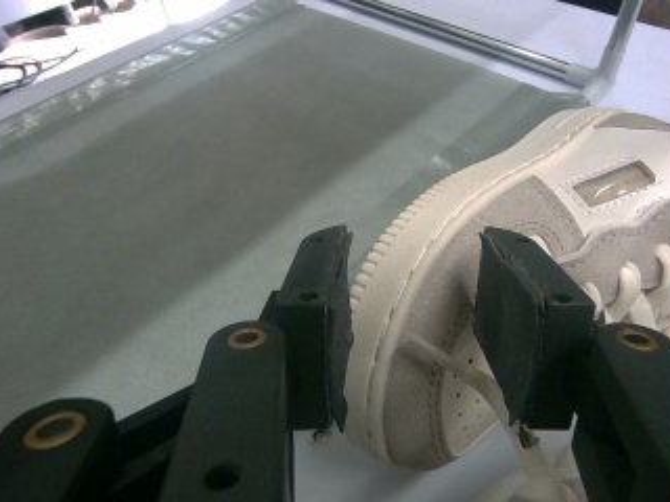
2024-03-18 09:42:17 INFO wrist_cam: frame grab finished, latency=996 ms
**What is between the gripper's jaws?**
The toe of a shoe.

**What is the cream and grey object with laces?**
It is a shoe that looks like a sneaker.

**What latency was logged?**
996 ms

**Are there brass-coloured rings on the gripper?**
Yes, there are brass-coloured rings on its black joints.

**What depth does the camera see pixel (467, 408) at? A rough figure will do.**
11 cm

